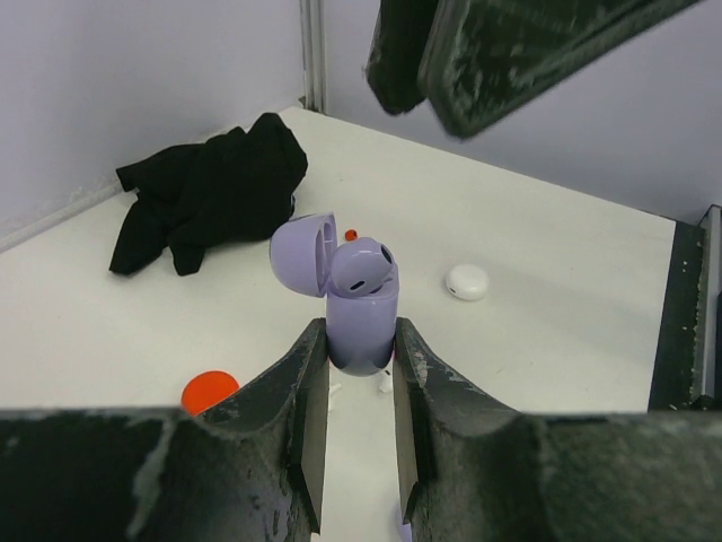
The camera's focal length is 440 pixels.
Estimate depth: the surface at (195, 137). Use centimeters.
72.2 centimetres

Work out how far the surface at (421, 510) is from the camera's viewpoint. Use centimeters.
8.0 centimetres

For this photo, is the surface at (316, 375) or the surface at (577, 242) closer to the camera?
the surface at (316, 375)

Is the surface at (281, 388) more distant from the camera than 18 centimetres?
nope

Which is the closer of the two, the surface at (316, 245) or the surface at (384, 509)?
the surface at (316, 245)

